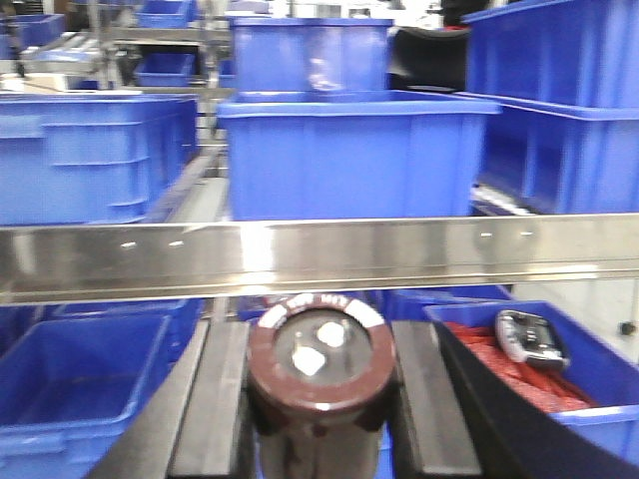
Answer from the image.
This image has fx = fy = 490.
What's the range from the camera to the cylindrical capacitor at (x=319, y=349)? Round it.
Answer:
10 cm
What's the range from the camera to point (x=329, y=35)? Round it.
Answer:
116 cm
What's the range from the camera to point (x=167, y=243)? Round it.
Answer:
61 cm
